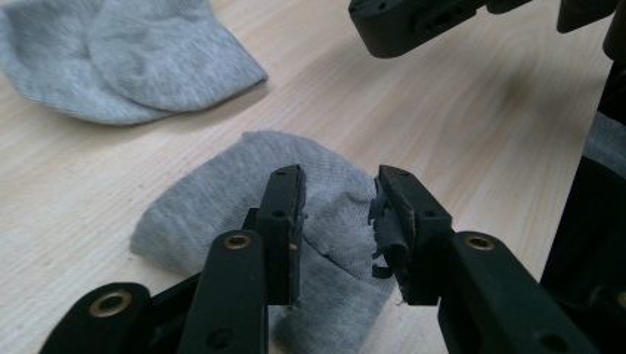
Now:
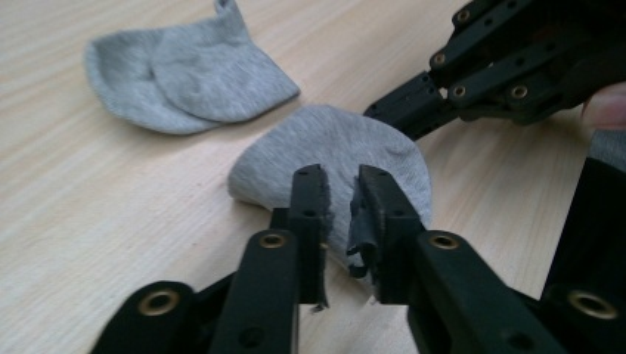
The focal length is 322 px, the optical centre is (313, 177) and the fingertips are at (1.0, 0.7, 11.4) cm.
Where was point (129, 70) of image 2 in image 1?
[59, 44]
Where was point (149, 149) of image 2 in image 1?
[82, 142]
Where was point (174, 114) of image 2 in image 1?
[113, 100]
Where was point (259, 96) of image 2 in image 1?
[217, 82]
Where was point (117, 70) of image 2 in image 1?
[43, 43]
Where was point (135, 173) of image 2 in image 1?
[61, 171]
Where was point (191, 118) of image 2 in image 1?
[133, 106]
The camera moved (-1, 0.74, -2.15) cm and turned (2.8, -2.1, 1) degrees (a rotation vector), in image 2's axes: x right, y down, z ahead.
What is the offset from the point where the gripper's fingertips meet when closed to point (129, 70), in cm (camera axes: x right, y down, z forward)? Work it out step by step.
Same point in image 1: (59, 44)
Lens distortion: small
With the camera's turn undone = (59, 44) rotated by (-2.8, 2.1, -1) degrees = (80, 70)
Parallax in x = 80 - 129 = -49 px
Pixels from centre = 80 - 313 = -233 px
Depth = (focal length * move right - pixels from centre * move ahead) / parallax = (322 * (-1) - (-233) * (-2.15)) / (-49) = (-322 - 500.95) / (-49) = -822.95 / (-49) = 16.8 cm
Right of the camera ≈ -9.7 cm
Down from the camera ≈ -5.7 cm
From the fingertips = (right, down, depth) - fingertips = (-9.7, -5.7, 16.8) - (1.0, 0.7, 11.4) = (-10.7, -6.4, 5.4) cm
Between the fingers? no
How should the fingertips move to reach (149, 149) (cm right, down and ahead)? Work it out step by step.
Same point in image 1: (82, 142)
Lens distortion: small
With the camera's turn undone = (82, 142) rotated by (-2.8, 2.1, -1) degrees = (100, 162)
Parallax in x = 100 - 149 = -49 px
Pixels from centre = 100 - 313 = -213 px
Depth = (focal length * move right - pixels from centre * move ahead) / parallax = (322 * (-1) - (-213) * (-2.15)) / (-49) = (-322 - 457.95) / (-49) = -779.95 / (-49) = 15.9 cm
Right of the camera = (x - centre x) * depth / focal length = (149 - 313) * 15.9 / 322 = -8.1 cm
Down from the camera = (y - centre y) * depth / focal length = (149 - 177) * 15.9 / 322 = -1.4 cm
From the fingertips = (right, down, depth) - fingertips = (-8.1, -1.4, 15.9) - (1.0, 0.7, 11.4) = (-9.1, -2.1, 4.5) cm
Between the fingers? no
